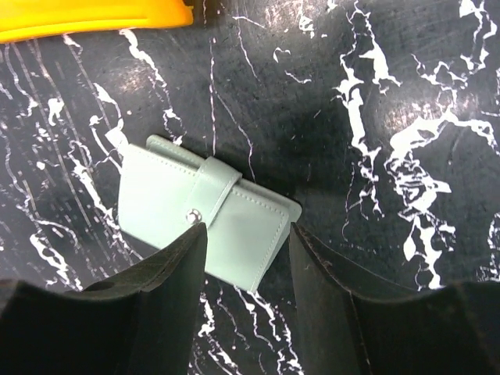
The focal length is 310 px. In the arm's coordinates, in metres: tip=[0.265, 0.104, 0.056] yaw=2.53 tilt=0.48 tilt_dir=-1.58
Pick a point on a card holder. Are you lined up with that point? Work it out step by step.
Card holder: pixel (247, 218)
Going straight down, the gripper lands at: (260, 206)
Offset right in the picture ≈ -0.008 m
Offset up in the picture ≈ -0.009 m
Picture right, in the arm's axes = (cos(yaw), sin(yaw)) = (cos(2.53), sin(2.53)) = (-0.819, 0.574)
Picture up, in the arm's axes = (-sin(yaw), cos(yaw)) = (-0.574, -0.819)
Move = offset right * picture right + offset up * picture up = -0.008 * (-0.819, 0.574) + (-0.009) * (-0.574, -0.819) = (0.012, 0.003) m
Target = tip + move = (0.265, 0.104) + (0.012, 0.003) = (0.277, 0.107) m
Distance to move = sqrt(0.012^2 + 0.003^2) = 0.012 m
Lined up (within 0.02 m)? 0.012 < 0.02, so yes
